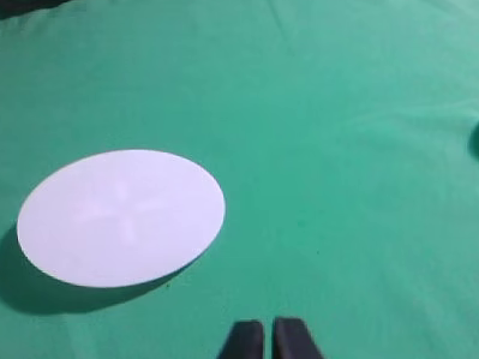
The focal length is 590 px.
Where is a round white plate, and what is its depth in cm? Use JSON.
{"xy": [121, 217], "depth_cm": 34.7}
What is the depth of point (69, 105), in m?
0.48
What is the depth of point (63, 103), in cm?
48.3
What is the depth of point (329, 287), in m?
0.29
